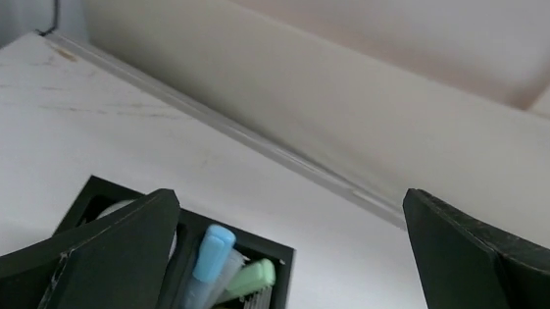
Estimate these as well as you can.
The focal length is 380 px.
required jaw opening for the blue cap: 23 millimetres
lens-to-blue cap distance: 310 millimetres
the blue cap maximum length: 47 millimetres
